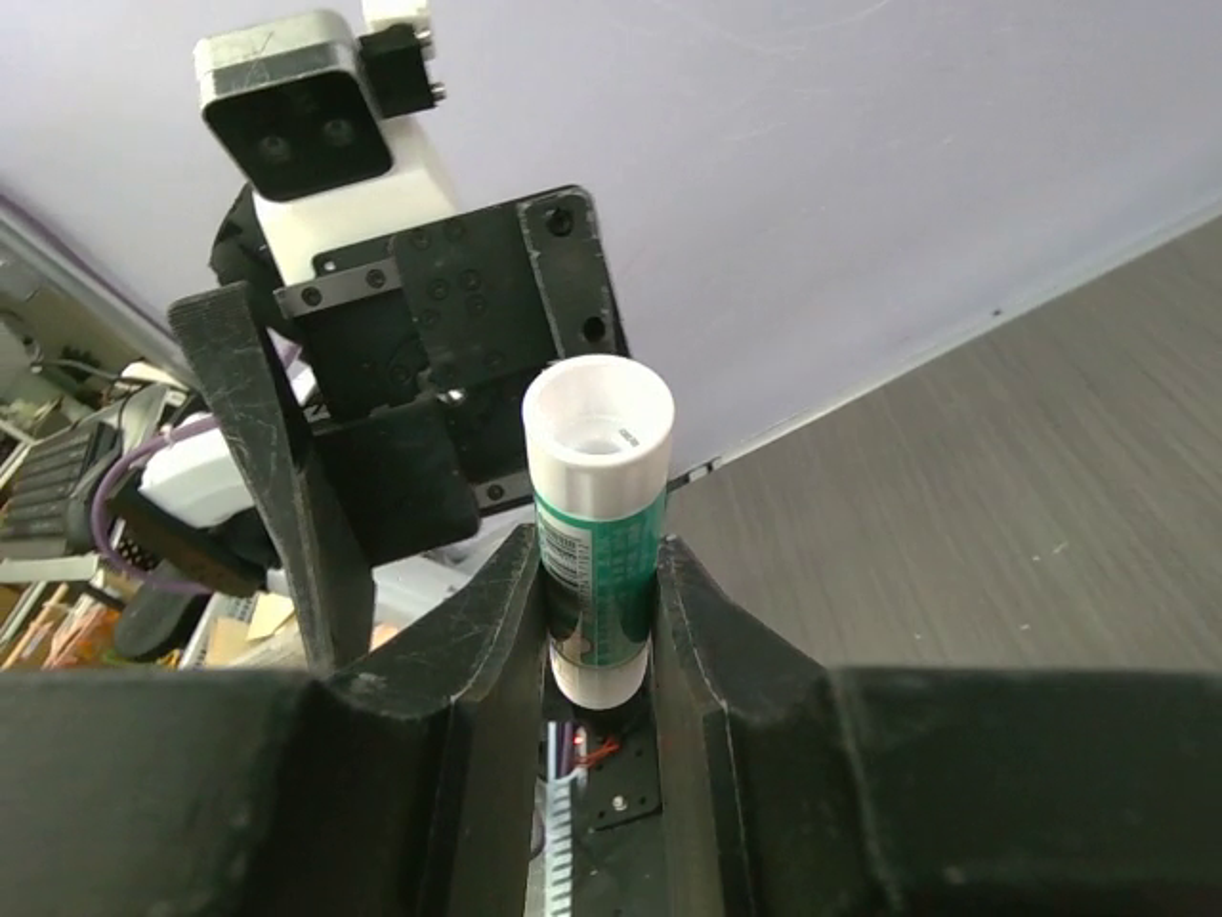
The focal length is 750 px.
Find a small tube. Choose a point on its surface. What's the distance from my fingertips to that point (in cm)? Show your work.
Where the fingertips would meet: at (599, 548), depth: about 14.9 cm
Small tube: at (596, 411), depth: about 10.4 cm
Ahead = object depth - fingertip depth = 10.4 - 14.9 = -4.5 cm
Right of the fingertips: about 0.0 cm
Down from the fingertips: about -2.4 cm
Straight-line distance = sqrt(ahead^2 + right^2 + down^2) = sqrt((-4.5)^2 + 0.0^2 + (-2.4)^2) = 5.1 cm
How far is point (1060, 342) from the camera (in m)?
0.647
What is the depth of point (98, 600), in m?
2.234
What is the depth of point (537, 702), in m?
0.120
